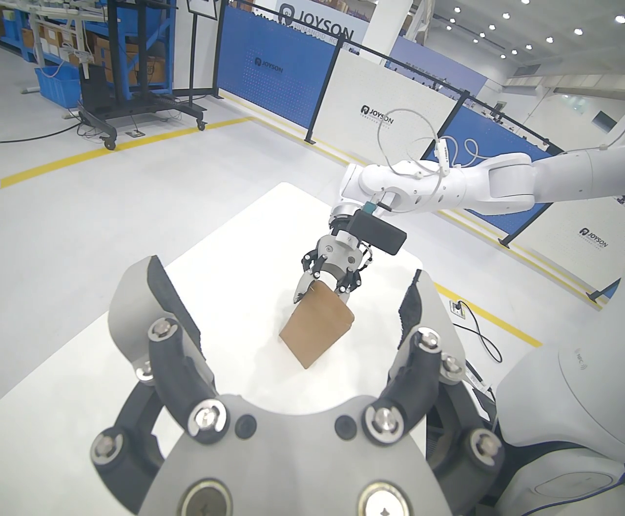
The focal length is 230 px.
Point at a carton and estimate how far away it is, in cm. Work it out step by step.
Pixel: (318, 328)
Opposite edges: (296, 306), (332, 344)
Span in pixels = √((332 - 296)² + (344 - 306)²) = 52 px
Physical span ≈ 8.1 cm
Depth = focal length · physical span / span in pixels = 230 · 8.1 / 52 = 35.8 cm
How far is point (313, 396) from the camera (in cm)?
39.3
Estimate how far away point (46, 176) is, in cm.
129.4
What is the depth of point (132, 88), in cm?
214.2
